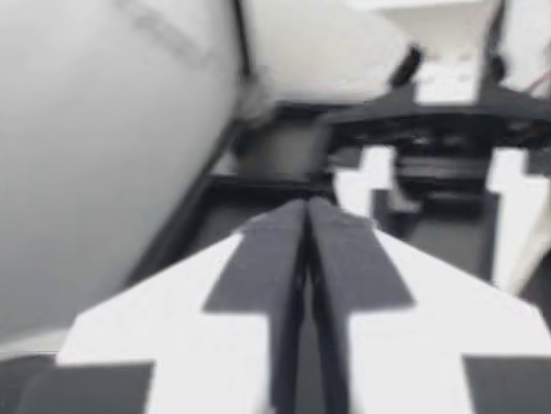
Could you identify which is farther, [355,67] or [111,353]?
[355,67]

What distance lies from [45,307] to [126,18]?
265mm

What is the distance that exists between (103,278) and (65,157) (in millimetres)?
123

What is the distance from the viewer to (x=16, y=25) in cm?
51.7

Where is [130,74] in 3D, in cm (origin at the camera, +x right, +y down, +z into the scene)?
(-13.3, -12.2, 66.3)

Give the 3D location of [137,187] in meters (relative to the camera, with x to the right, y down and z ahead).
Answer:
(-0.131, -0.018, 0.690)

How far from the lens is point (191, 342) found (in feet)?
0.214

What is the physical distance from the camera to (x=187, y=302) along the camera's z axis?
0.074 meters

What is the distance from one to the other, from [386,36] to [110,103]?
0.434 metres

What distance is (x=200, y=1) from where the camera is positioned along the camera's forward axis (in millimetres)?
782

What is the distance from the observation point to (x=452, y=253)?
67.8 cm

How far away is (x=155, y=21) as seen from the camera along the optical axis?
696 millimetres

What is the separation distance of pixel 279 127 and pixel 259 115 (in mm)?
30

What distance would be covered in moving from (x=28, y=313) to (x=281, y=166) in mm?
355

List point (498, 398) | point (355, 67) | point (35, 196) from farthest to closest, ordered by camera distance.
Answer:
point (355, 67) > point (35, 196) > point (498, 398)

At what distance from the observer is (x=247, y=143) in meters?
0.875

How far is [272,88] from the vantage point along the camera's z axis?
3.021ft

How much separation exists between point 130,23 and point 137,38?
0.058ft

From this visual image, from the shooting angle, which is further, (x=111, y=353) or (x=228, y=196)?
(x=228, y=196)

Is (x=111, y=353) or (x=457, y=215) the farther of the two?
(x=457, y=215)

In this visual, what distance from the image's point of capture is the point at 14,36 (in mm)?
515

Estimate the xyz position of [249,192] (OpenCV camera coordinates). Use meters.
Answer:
(-0.028, -0.016, 0.790)

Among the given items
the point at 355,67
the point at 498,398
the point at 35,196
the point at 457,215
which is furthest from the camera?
the point at 355,67
